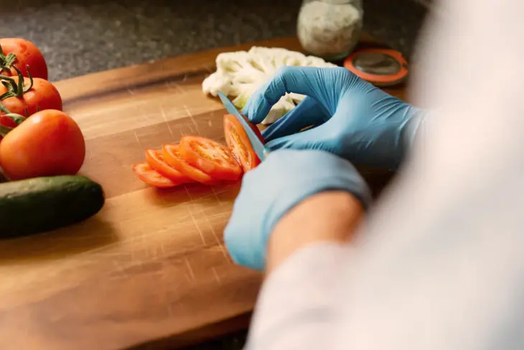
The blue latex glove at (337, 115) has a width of 8.2 centimeters.
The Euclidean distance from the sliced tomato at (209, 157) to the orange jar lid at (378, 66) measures 28.6 centimeters.
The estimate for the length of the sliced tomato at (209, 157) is 6.9 centimeters.
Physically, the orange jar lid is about 7.8 centimeters in length.
